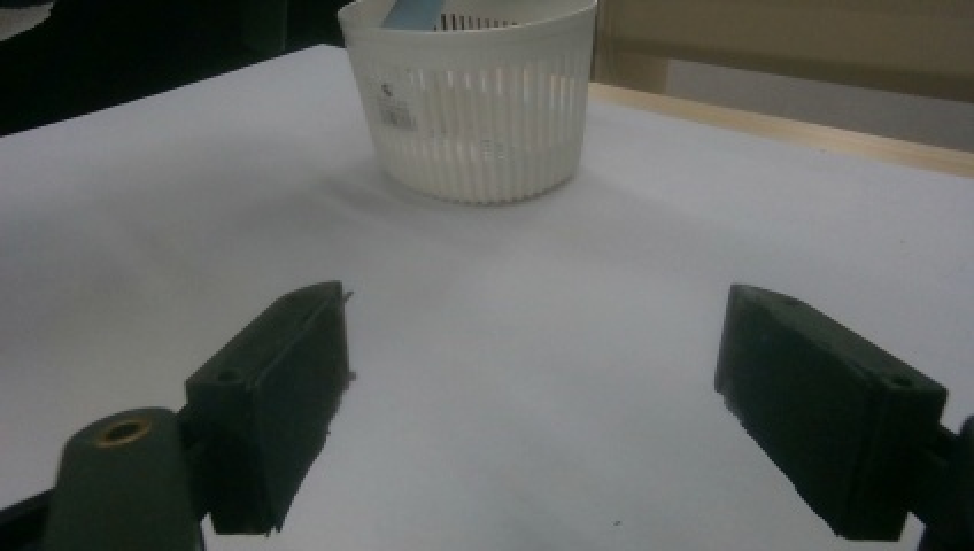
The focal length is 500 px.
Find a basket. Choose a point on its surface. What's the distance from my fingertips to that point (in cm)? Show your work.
Where the fingertips would meet: at (525, 313), depth ≈ 11.2 cm
Basket: at (474, 86), depth ≈ 26.0 cm
Ahead = object depth - fingertip depth = 26.0 - 11.2 = 14.8 cm
Right of the fingertips ≈ -1.5 cm
Down from the fingertips ≈ -10.8 cm
Distance = √(ahead² + right² + down²) = √(14.8² + (-1.5)² + (-10.8)²) = 18.4 cm
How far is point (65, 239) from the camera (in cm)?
30.9
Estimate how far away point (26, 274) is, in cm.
28.3
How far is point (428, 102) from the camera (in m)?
0.270
